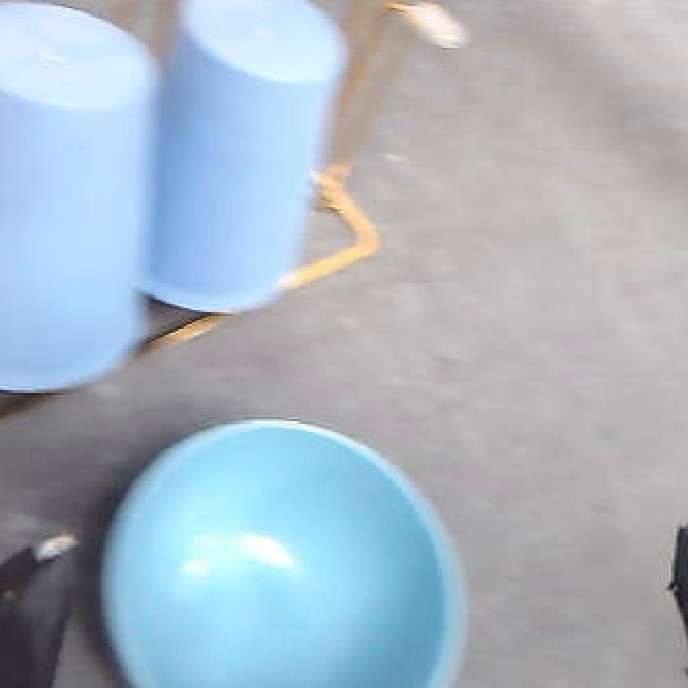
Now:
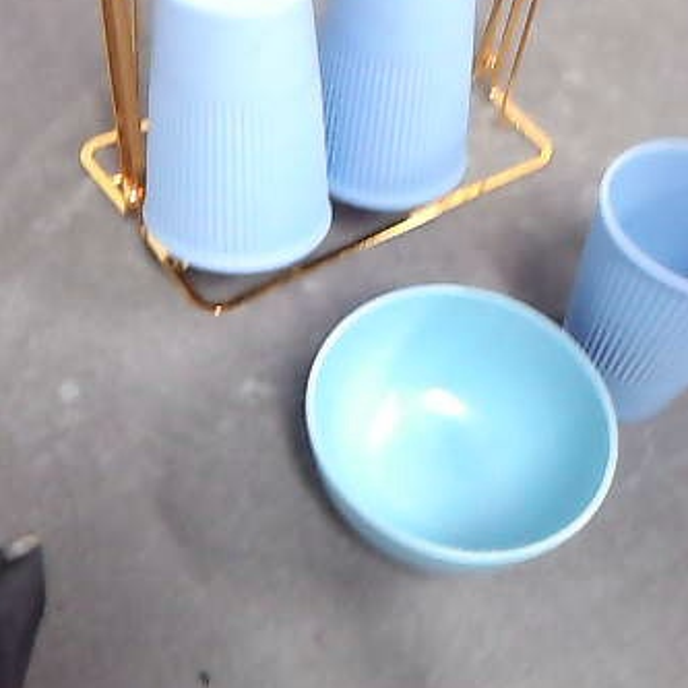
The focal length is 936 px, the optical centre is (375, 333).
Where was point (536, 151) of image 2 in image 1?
[354, 239]
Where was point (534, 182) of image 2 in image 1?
[352, 274]
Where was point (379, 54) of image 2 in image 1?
[218, 152]
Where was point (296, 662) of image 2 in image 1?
out of view
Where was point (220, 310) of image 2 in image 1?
out of view
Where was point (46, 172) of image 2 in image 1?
out of view
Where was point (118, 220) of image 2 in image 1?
out of view
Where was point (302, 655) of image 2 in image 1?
out of view
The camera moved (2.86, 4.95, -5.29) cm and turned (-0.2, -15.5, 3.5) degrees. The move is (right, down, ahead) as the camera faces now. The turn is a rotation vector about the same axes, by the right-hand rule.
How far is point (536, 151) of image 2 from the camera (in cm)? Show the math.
In image 1: (354, 239)
Lens distortion: small
With the camera's turn undone = (354, 239) rotated by (0.2, 15.5, -3.5) degrees = (606, 226)
Parallax in y = 226 − 151 = 75 px
Pixels from centre = 226 − 333 = -107 px
Depth = (focal length × move down − pixels from centre × move ahead) ÷ parallax = (936 × 4.95 − (-107) × (-5.29)) ÷ 75 = (4633.2 − 566.03) ÷ 75 = 4067.17 ÷ 75 = 54.2 cm
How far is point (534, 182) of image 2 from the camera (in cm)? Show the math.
In image 1: (352, 274)
Lens distortion: small
With the camera's turn undone = (352, 274) rotated by (0.2, 15.5, -3.5) degrees = (606, 262)
Parallax in y = 262 − 182 = 80 px
Pixels from centre = 262 − 333 = -71 px
Depth = (focal length × move down − pixels from centre × move ahead) ÷ parallax = (936 × 4.95 − (-71) × (-5.29)) ÷ 80 = (4633.2 − 375.59) ÷ 80 = 4257.61 ÷ 80 = 53.2 cm
